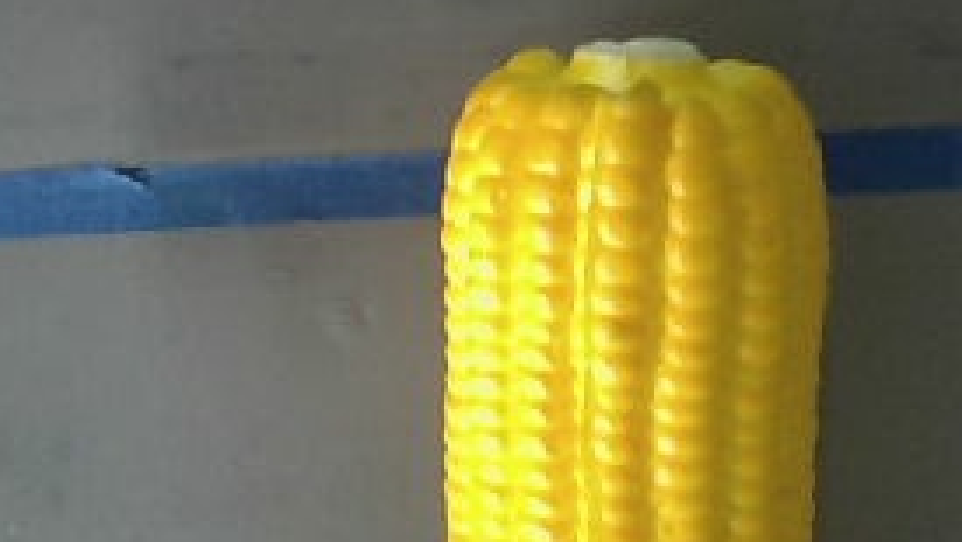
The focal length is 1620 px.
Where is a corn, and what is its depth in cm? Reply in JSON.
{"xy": [634, 194], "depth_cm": 19.5}
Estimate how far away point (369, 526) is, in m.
0.255
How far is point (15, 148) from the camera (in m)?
0.242
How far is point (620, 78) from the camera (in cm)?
20.5
